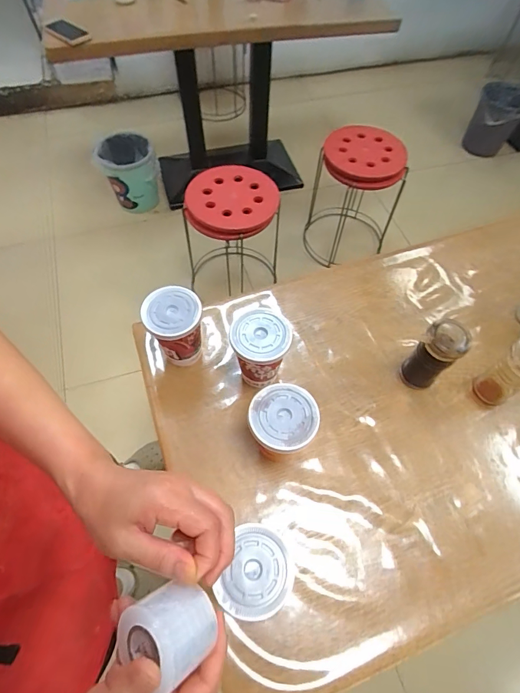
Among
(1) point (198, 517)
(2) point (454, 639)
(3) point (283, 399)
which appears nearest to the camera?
(1) point (198, 517)

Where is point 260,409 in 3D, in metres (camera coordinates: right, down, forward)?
(0.001, 0.079, 0.482)

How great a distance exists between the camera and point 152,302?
564mm

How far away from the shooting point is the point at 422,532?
1.737 feet

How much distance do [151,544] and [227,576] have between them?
15.7 cm

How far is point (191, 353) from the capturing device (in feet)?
2.007

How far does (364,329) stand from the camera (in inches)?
27.43

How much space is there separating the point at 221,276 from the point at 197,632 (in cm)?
168.3

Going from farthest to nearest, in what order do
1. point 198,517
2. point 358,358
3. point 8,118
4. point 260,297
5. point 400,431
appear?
point 8,118 > point 260,297 > point 358,358 > point 400,431 > point 198,517

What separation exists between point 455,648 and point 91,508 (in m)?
1.214

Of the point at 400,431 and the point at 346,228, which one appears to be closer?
the point at 400,431

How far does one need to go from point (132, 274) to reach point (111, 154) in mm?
549

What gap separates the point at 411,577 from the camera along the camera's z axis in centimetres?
50.3

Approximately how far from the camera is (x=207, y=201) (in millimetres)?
1255

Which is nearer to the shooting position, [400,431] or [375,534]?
[375,534]

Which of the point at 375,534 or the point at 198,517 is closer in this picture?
the point at 198,517

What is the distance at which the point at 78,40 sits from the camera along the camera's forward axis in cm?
117.0

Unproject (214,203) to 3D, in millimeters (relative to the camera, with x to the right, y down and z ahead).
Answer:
(-147, -467, 1244)

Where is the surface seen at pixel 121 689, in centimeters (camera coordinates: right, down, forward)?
(-8.2, 20.3, 22.6)

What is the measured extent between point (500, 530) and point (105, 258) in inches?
77.30

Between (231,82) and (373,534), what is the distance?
8.273 feet

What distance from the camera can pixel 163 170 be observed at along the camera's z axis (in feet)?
6.287

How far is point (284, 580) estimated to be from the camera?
0.393m
